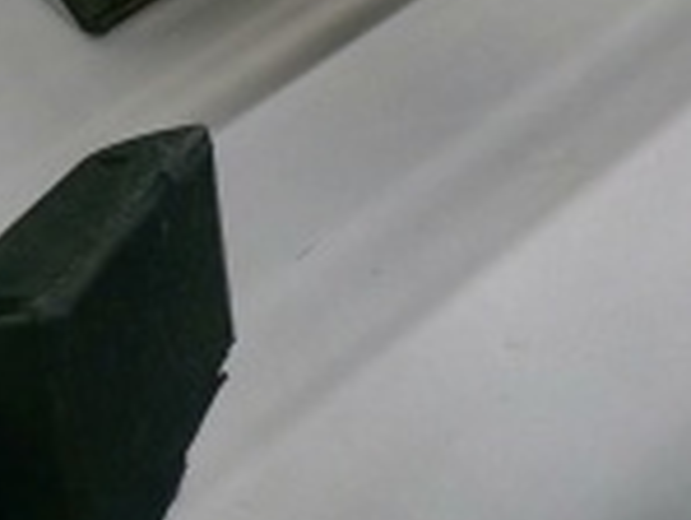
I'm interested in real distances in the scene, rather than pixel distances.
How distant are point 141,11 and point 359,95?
0.072 meters

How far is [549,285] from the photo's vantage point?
6.42 inches

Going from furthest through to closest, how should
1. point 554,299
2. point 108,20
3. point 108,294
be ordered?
point 108,20 > point 554,299 > point 108,294

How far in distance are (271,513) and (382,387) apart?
0.025 m

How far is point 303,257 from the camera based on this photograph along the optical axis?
0.183 meters

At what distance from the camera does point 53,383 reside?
77mm

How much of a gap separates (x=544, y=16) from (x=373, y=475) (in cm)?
10.8

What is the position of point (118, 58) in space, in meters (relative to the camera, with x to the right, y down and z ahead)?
(-0.051, -0.046, 0.241)

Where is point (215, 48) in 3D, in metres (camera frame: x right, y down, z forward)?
(-0.028, -0.047, 0.233)

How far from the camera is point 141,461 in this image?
3.59 inches

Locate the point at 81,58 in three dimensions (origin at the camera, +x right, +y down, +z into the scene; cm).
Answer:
(-6.0, -4.7, 24.5)

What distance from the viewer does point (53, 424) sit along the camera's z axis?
78 mm

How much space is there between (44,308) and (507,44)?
0.147 meters

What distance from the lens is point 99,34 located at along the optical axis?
24.9 cm

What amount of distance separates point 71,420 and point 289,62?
0.503 ft

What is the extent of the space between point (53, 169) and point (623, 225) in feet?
0.394

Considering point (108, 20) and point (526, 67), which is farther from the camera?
point (108, 20)

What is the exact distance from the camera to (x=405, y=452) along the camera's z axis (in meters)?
0.151

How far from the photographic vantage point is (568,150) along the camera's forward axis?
181 millimetres

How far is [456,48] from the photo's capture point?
8.24 inches

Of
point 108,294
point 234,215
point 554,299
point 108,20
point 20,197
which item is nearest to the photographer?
point 108,294

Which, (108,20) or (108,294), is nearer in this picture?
(108,294)

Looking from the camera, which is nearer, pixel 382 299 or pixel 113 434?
pixel 113 434
